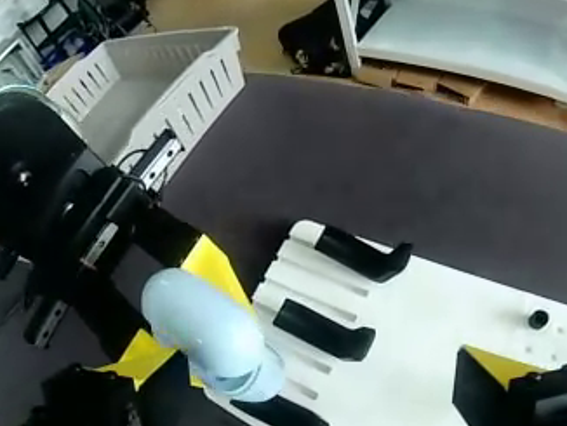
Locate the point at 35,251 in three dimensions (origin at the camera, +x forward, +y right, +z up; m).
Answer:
(0.156, -0.128, -0.018)

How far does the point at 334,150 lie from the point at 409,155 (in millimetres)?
70

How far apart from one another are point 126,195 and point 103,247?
0.095ft

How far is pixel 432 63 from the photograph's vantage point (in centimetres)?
132.1

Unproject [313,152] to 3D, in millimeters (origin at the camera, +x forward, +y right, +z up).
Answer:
(348, 28, 58)

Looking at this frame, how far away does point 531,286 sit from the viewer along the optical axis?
216mm

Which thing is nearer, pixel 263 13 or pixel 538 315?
pixel 538 315

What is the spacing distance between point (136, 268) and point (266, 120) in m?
0.206

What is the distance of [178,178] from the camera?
0.387 metres

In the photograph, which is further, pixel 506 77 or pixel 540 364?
pixel 506 77

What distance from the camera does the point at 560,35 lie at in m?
1.172

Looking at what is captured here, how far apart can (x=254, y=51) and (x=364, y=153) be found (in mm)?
1895

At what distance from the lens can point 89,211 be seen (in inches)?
6.33

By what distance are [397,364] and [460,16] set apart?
5.747 ft

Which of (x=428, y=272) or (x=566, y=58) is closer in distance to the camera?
(x=428, y=272)

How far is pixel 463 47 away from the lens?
1287 mm

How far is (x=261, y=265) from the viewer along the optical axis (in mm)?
295

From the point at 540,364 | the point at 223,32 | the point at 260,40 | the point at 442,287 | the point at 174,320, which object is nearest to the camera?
the point at 174,320

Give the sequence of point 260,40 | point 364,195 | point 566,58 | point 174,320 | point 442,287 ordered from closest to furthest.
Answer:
point 174,320 < point 442,287 < point 364,195 < point 566,58 < point 260,40

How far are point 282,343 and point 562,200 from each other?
25.2 cm

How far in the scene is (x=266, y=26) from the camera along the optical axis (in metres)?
2.140

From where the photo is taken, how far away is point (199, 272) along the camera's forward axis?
15.0cm

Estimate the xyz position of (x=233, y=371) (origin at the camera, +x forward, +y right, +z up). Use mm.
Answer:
(111, -17, -51)
